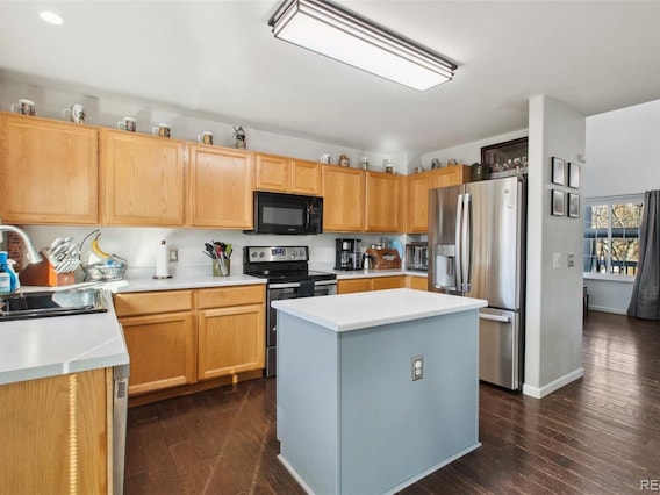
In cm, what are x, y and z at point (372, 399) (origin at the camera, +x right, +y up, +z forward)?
(20, -72, 165)

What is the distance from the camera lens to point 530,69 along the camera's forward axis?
2.33 meters

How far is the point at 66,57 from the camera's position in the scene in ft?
7.73

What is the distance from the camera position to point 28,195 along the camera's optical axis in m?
2.57

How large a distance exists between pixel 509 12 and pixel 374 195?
2683 millimetres

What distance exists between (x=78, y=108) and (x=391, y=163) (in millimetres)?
3524

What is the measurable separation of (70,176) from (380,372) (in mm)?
2677

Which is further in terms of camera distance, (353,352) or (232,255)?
(232,255)

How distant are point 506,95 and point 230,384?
3409 mm

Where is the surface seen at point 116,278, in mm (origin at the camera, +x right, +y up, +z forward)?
(-1740, -253, 2923)

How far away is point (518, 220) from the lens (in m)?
2.84

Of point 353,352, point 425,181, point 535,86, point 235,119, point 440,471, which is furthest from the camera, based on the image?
point 425,181

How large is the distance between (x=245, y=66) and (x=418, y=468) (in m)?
2.69

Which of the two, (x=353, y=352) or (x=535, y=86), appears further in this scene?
(x=535, y=86)

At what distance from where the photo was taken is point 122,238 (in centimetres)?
316

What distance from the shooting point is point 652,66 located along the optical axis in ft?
7.36

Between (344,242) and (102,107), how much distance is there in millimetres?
2732

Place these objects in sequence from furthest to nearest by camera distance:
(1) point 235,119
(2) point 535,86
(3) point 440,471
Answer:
(1) point 235,119
(2) point 535,86
(3) point 440,471

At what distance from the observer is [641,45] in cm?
201

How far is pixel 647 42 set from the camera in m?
1.98

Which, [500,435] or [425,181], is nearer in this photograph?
[500,435]

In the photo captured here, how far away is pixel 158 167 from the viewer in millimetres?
3020

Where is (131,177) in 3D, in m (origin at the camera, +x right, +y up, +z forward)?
(-1.61, 0.57, 2.92)
